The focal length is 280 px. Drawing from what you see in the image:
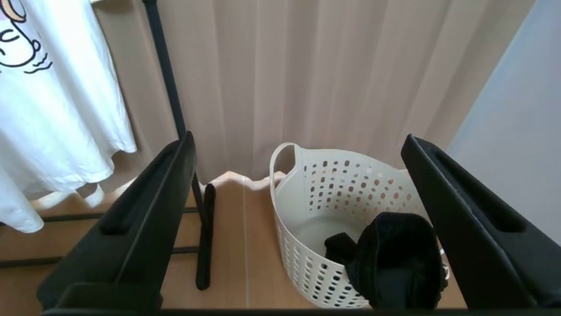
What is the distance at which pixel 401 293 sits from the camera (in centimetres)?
57.1

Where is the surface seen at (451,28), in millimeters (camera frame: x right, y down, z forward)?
(504, -376, 835)

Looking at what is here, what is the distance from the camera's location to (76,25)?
637 mm

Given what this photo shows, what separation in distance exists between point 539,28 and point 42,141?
1304 millimetres

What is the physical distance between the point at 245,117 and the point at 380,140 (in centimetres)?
54.6

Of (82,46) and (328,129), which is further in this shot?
(328,129)

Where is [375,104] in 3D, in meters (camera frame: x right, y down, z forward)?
(0.337, -0.184, 1.008)

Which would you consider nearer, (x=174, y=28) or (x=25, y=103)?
(x=25, y=103)

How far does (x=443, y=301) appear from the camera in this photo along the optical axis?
0.884 metres

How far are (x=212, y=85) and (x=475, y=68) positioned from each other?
851 millimetres

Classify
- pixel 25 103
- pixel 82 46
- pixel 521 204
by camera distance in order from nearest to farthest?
pixel 25 103 < pixel 82 46 < pixel 521 204

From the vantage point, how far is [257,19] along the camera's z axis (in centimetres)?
73.7

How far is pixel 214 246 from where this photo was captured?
0.995 meters

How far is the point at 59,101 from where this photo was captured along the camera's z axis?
1.980ft

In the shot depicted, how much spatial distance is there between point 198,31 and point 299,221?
0.684 m

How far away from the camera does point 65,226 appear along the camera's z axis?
3.360ft

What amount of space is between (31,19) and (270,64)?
1.778 feet

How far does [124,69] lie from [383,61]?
2.501 ft

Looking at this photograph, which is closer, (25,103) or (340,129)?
(25,103)

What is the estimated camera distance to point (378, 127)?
3.579ft

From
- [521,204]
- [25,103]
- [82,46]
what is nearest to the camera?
[25,103]

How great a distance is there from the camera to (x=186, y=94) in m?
0.871

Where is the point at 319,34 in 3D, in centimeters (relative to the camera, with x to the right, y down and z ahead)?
(10.9, -33.3, 78.2)
